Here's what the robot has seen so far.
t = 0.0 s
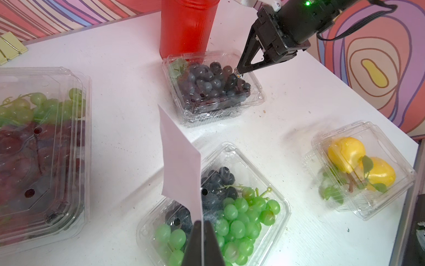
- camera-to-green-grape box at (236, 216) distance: 24.3 cm
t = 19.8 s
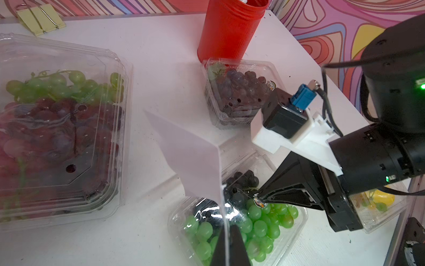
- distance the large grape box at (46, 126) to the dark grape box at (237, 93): 26.0 cm
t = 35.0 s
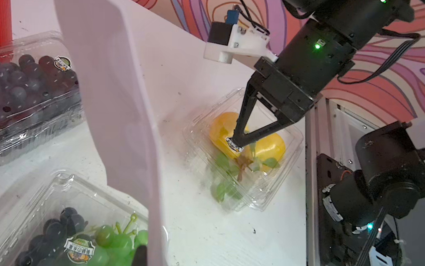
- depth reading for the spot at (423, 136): 40.7 cm
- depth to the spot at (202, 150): 44.3 cm
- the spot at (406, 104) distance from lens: 72.1 cm
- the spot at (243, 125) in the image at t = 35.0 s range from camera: 37.7 cm
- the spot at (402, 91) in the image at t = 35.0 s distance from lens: 70.6 cm
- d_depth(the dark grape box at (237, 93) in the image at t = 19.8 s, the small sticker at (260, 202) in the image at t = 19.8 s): 7.2 cm
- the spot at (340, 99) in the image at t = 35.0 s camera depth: 74.9 cm
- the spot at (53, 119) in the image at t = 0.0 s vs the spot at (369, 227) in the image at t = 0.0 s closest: The spot at (53, 119) in the image at t = 0.0 s
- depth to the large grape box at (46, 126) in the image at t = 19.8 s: 21.5 cm
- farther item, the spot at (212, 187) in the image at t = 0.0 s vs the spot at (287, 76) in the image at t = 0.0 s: The spot at (287, 76) in the image at t = 0.0 s
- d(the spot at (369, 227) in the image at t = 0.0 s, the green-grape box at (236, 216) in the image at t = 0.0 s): 28.5 cm
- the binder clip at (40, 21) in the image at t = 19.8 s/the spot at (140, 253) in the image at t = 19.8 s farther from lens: The binder clip at (40, 21) in the image at t = 19.8 s
